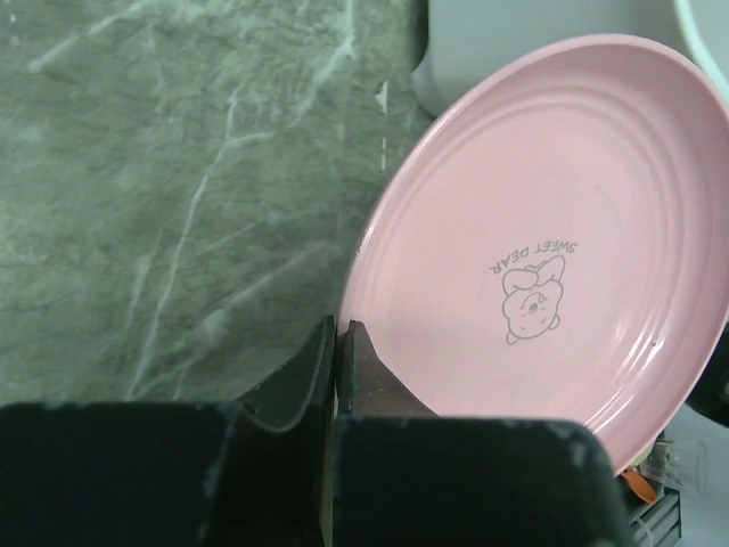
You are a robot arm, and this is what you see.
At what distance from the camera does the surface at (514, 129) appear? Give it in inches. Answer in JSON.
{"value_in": 6.1}
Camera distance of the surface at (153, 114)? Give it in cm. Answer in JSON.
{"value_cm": 20.6}
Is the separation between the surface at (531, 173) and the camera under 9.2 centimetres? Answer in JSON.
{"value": false}
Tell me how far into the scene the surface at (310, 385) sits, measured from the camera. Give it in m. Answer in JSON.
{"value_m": 0.089}
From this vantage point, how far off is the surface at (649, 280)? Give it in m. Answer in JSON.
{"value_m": 0.212}
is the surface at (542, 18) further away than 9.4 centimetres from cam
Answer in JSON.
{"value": true}
